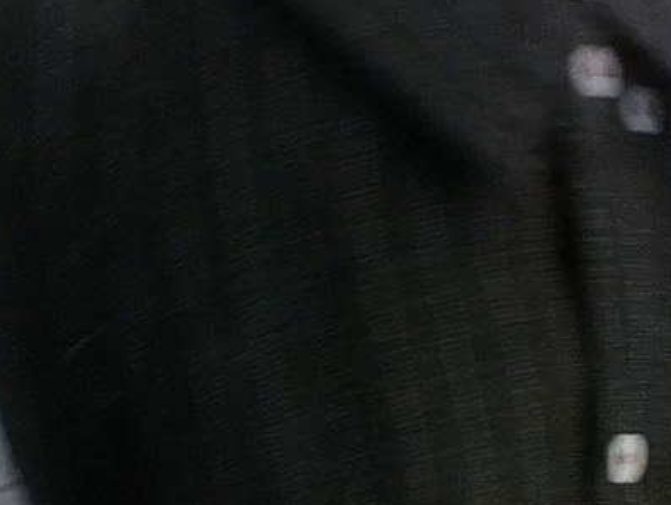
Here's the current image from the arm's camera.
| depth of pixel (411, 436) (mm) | 99 |
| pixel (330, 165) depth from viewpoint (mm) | 98 |
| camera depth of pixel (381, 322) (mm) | 99 |
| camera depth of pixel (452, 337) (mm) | 101 |
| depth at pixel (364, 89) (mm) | 96 |
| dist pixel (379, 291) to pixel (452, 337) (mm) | 16 |
